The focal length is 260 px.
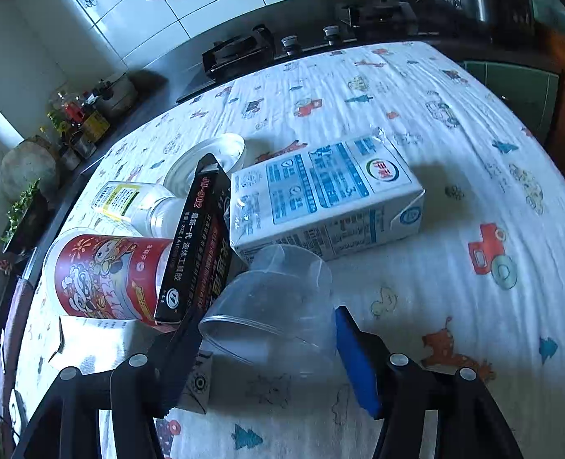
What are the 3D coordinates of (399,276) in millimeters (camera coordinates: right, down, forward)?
(67, 26, 134)

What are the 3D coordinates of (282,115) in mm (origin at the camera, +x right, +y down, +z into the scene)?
(1, -135, 280)

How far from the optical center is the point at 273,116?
28.5cm

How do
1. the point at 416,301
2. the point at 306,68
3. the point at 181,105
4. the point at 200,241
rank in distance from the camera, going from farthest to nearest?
1. the point at 181,105
2. the point at 306,68
3. the point at 200,241
4. the point at 416,301

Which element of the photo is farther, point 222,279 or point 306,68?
point 306,68

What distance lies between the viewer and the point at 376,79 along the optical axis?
272mm

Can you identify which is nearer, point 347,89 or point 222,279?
point 222,279

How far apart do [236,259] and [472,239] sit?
0.530ft

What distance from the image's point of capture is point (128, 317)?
0.131 metres

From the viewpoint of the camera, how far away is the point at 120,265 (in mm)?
130

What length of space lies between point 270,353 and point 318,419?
0.045 m

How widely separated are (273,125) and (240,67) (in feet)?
1.434

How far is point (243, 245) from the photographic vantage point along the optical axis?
0.434ft

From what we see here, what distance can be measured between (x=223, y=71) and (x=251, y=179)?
2.000ft

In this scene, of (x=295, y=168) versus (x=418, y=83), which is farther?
(x=418, y=83)

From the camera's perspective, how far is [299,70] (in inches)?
14.19

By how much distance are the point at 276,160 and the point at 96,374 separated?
0.503ft

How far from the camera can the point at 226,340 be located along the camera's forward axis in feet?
0.369

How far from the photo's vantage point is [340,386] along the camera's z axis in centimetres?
11.0

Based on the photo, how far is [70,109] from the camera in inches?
24.29

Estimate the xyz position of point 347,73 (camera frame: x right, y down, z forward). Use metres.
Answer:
(0.094, -0.219, 0.302)

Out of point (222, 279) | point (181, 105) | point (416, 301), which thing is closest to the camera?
point (416, 301)

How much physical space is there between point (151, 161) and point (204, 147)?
0.144 metres
